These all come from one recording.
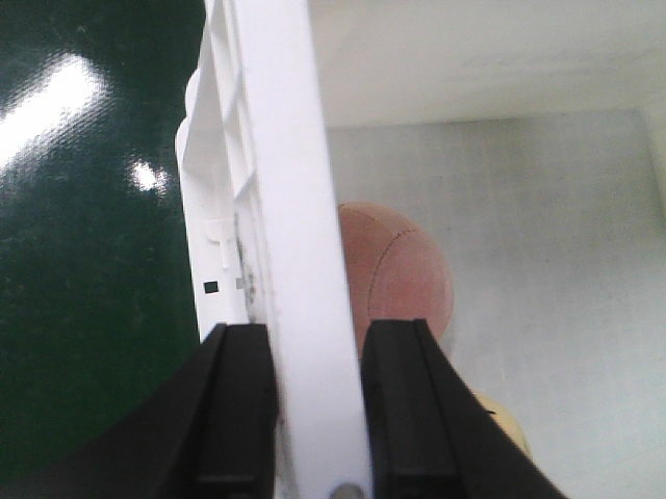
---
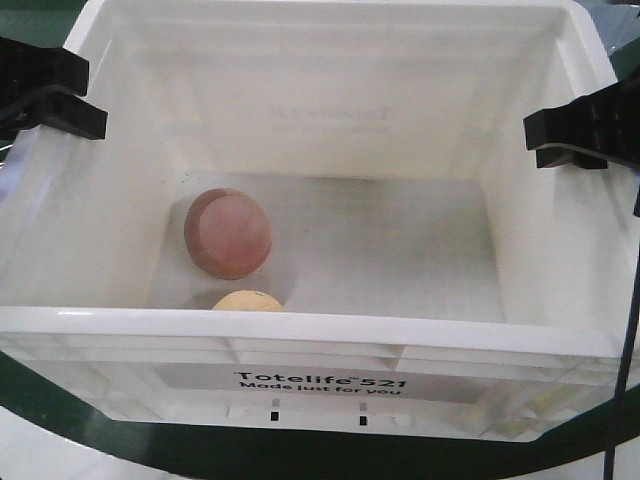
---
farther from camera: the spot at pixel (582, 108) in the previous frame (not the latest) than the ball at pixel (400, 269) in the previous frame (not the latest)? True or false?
True
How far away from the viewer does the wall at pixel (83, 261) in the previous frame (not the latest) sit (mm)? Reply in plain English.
It's about 338 millimetres away.
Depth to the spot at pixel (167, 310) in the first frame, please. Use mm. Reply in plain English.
It's about 338 millimetres away.
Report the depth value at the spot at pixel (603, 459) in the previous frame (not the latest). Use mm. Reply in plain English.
About 373 millimetres from the camera.
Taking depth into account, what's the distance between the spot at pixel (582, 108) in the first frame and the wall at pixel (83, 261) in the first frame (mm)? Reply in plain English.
The distance is about 390 millimetres.
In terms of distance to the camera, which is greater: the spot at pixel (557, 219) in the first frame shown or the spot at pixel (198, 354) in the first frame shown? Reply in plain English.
The spot at pixel (557, 219) in the first frame shown, by depth.
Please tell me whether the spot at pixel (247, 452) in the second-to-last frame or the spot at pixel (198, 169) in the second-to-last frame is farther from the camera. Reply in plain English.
I'd go with the spot at pixel (198, 169) in the second-to-last frame.
